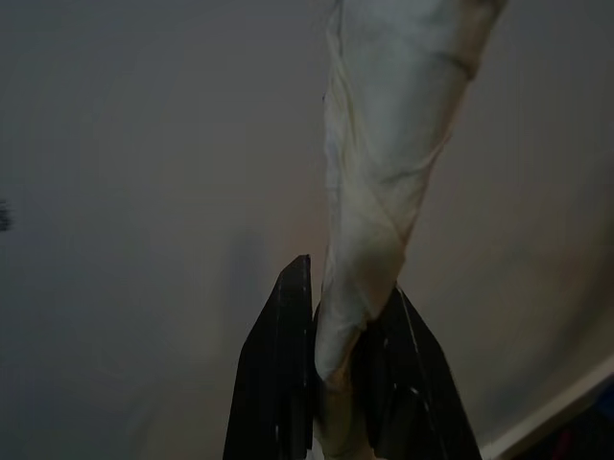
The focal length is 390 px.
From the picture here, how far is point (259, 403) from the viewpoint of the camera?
6.3 cm

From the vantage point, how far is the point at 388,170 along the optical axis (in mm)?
62

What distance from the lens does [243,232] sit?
235 millimetres

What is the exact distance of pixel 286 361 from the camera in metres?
0.07

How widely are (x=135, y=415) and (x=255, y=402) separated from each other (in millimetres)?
270

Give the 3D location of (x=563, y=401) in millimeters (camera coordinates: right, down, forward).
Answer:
(336, 233, 521)

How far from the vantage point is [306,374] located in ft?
0.22

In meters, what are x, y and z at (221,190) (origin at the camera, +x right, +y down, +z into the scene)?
(-0.050, -0.021, 0.218)

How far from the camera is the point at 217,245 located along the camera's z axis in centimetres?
23.4

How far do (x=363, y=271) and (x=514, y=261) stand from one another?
1.000ft

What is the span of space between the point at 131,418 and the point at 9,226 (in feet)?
0.54

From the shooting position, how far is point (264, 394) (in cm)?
6.4

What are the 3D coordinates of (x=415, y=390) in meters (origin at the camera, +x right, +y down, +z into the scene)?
(0.017, 0.027, 0.065)

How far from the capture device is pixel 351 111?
0.214 feet

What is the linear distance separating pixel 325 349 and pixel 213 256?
0.18 metres

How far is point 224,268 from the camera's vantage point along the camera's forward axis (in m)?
0.24
